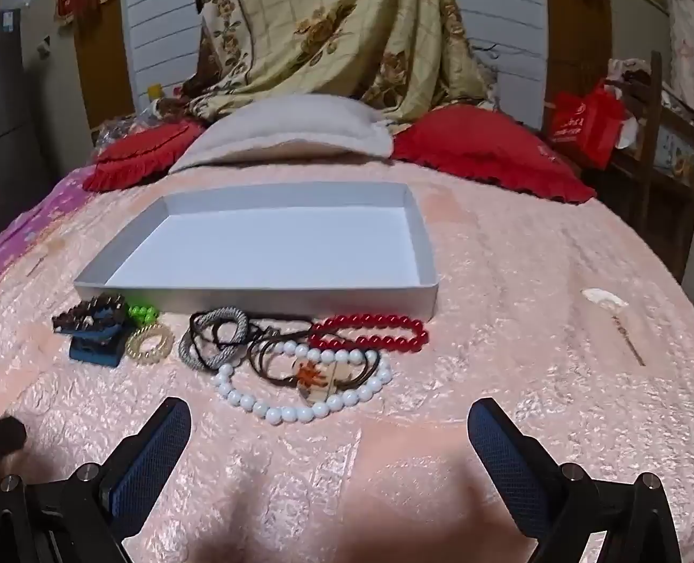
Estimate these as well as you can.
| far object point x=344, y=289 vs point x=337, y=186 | point x=337, y=186 |
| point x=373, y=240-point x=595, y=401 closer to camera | point x=595, y=401 |
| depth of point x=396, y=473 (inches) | 6.0 |
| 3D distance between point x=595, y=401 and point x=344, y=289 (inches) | 7.5 |
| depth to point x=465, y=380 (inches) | 7.6 |
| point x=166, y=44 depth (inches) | 39.0 |
